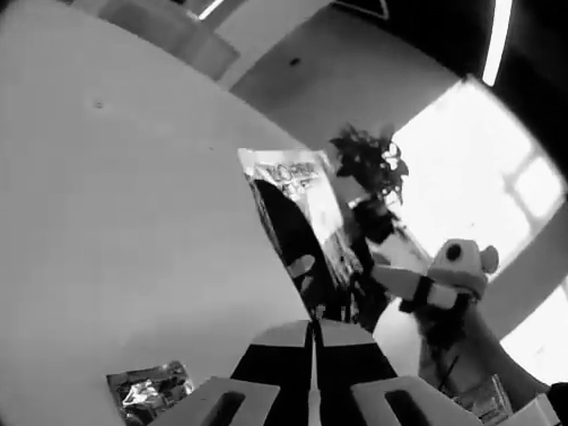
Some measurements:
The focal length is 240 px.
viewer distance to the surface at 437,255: 25.1cm.
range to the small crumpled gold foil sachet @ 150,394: 10.3cm.
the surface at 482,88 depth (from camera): 162.7cm.
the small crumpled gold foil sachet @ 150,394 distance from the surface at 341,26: 348.4cm.
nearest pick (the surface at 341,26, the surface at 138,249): The surface at 138,249.
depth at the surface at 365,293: 18.2cm.
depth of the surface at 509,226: 147.3cm.
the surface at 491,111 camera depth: 159.4cm.
